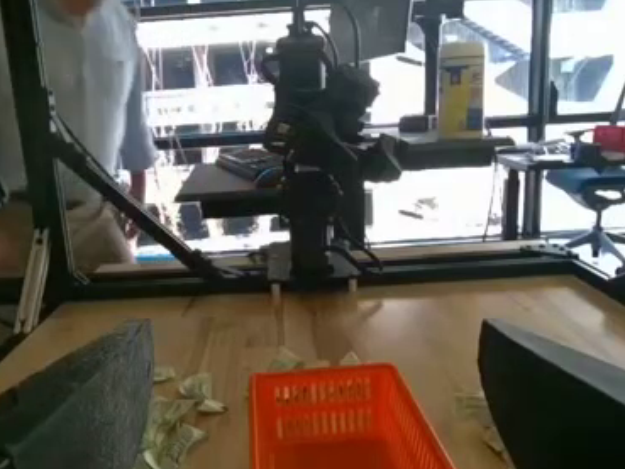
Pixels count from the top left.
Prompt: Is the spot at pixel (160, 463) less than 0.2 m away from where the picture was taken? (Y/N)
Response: N.

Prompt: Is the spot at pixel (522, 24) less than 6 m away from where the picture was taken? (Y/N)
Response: Y.

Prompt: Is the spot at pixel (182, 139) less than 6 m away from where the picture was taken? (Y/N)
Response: Y.

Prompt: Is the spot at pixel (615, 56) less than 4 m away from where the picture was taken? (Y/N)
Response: Y.

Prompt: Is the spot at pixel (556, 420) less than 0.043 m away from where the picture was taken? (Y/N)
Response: N.

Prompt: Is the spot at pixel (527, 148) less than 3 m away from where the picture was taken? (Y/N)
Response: Y.

